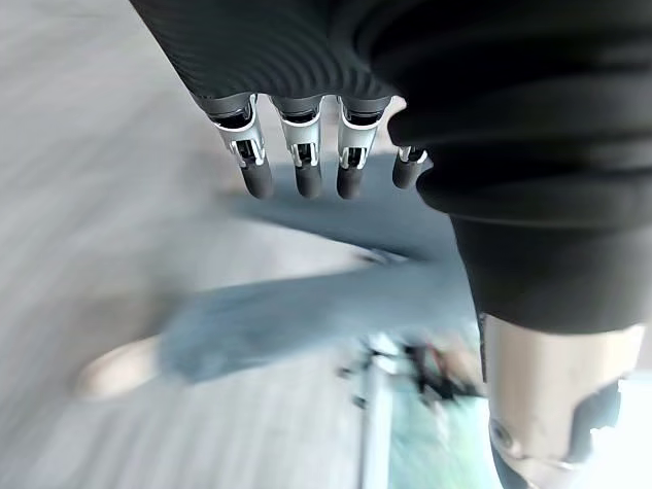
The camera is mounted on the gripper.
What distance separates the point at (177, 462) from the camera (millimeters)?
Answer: 686 millimeters.
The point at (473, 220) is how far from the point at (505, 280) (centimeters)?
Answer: 1.7 centimeters.
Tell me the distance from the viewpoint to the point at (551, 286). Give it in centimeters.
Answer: 6.8 centimeters.
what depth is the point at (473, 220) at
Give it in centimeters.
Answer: 7.5 centimeters.
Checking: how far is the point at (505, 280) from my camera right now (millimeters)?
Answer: 75 millimeters.
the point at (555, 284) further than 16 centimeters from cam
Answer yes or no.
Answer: No.
